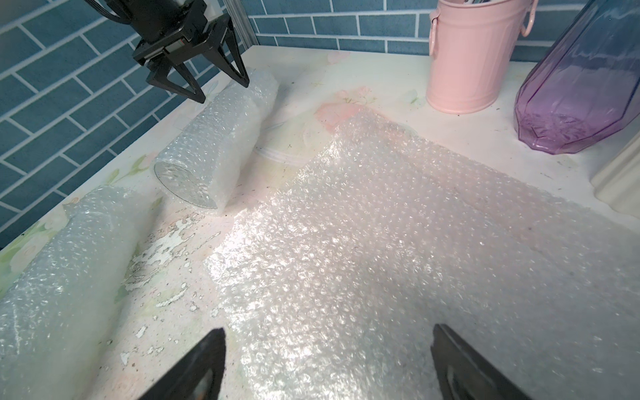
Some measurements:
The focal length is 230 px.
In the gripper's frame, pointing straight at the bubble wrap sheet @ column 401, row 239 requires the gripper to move down.
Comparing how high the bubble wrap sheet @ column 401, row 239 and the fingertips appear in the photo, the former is higher.
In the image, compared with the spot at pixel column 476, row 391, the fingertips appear higher.
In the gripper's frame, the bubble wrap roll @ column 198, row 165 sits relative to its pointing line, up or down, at 1.0 centimetres up.
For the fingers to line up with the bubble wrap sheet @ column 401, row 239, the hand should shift 7.9 centimetres to the right.
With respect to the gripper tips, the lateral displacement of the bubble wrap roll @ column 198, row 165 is 14.9 centimetres to the left.
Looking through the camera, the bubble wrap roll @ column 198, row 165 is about 26.7 centimetres away.
